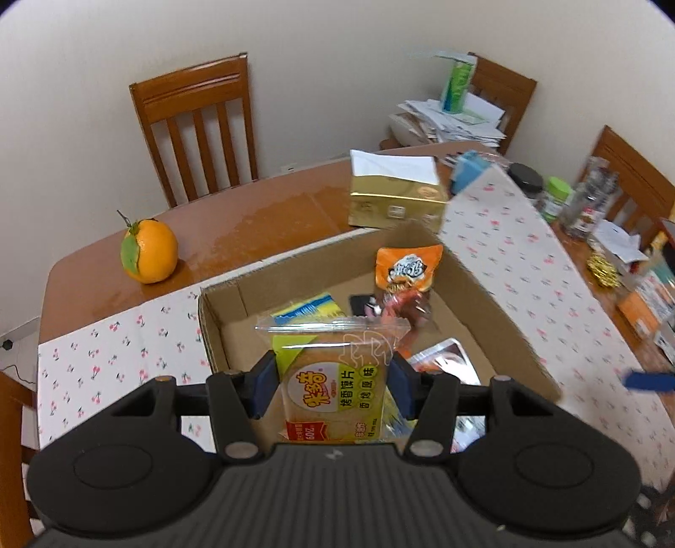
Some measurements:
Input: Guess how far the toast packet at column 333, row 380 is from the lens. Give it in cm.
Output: around 14.1 cm
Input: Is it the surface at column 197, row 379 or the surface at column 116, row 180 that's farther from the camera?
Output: the surface at column 116, row 180
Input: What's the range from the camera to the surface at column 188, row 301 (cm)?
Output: around 35.3 cm
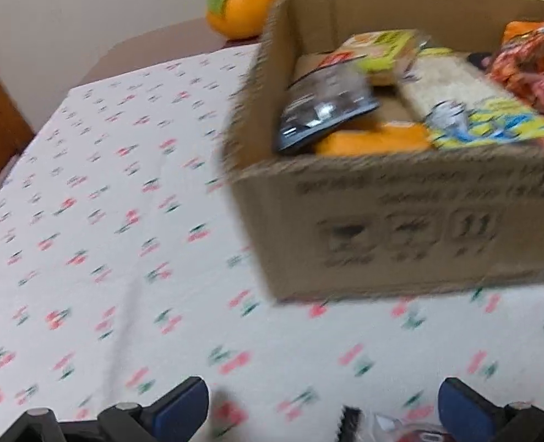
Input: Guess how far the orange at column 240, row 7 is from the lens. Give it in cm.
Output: around 40.5 cm
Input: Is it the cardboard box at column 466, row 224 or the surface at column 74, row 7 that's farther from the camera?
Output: the surface at column 74, row 7
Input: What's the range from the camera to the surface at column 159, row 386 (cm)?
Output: around 17.0 cm
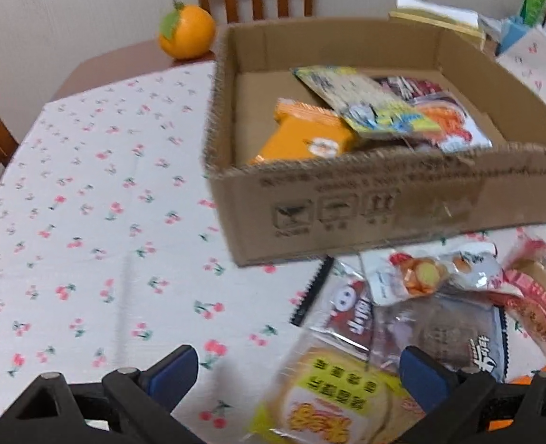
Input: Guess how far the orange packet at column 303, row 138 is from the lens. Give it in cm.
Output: around 22.9 cm
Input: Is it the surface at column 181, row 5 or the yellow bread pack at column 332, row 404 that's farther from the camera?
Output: the surface at column 181, row 5
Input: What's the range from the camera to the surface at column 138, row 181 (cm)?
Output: around 28.6 cm
